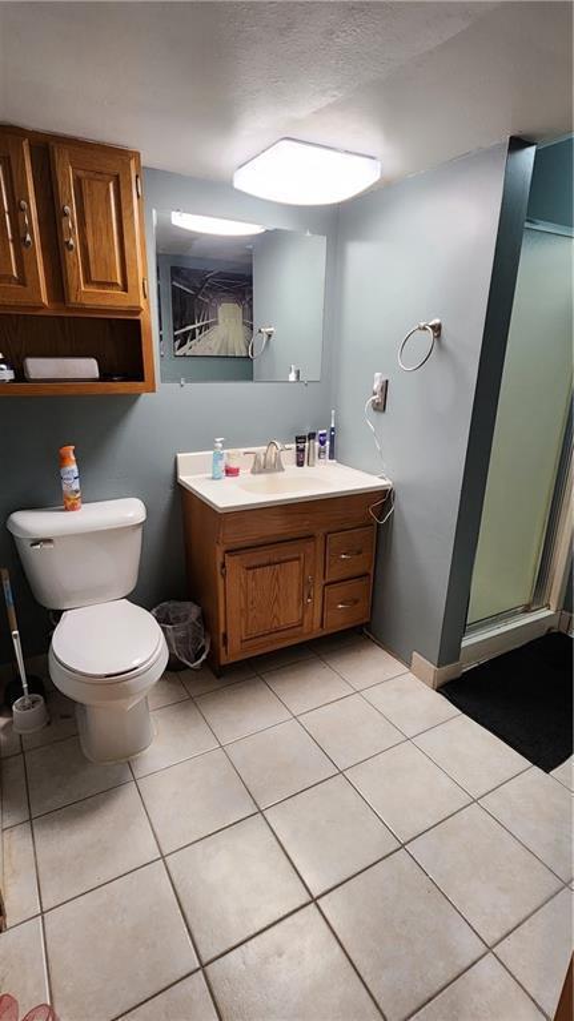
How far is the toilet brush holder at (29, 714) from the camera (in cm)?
181.9
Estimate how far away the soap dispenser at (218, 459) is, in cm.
221.3
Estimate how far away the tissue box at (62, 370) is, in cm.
175.8
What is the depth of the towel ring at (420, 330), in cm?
187.3
